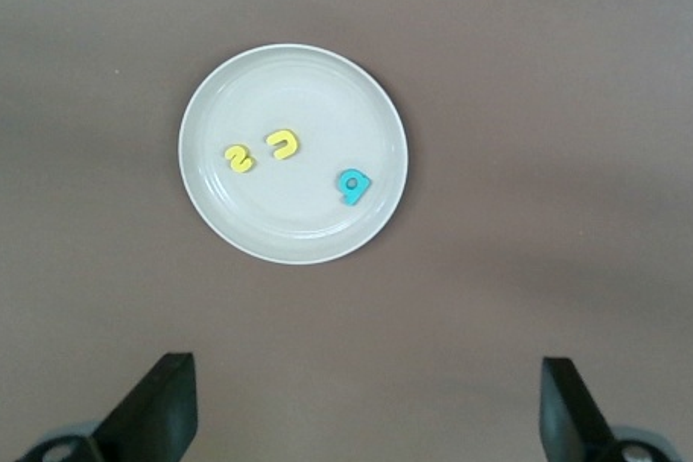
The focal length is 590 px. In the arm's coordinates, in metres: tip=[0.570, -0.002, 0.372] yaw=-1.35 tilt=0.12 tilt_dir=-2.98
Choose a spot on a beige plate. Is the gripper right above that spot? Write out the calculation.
Beige plate: at (286, 224)
Where the gripper would land: (398, 131)
Gap right in the image ~ -0.106 m
Gap up in the image ~ -0.092 m
Image right, in the arm's axes = (cos(yaw), sin(yaw)) = (cos(-1.35), sin(-1.35)) = (0.219, -0.976)
Image up, in the arm's axes = (-sin(yaw), cos(yaw)) = (0.976, 0.219)
Move = gap right * image right + gap up * image up = -0.106 * (0.219, -0.976) + (-0.092) * (0.976, 0.219) = (-0.113, 0.083) m
Goal = tip + move = (0.570, -0.002) + (-0.113, 0.083) = (0.457, 0.081) m
Distance to move = sqrt((-0.113)**2 + 0.083**2) = 0.140 m
Lined up (within 0.02 m)? 0.140 >= 0.02, so no
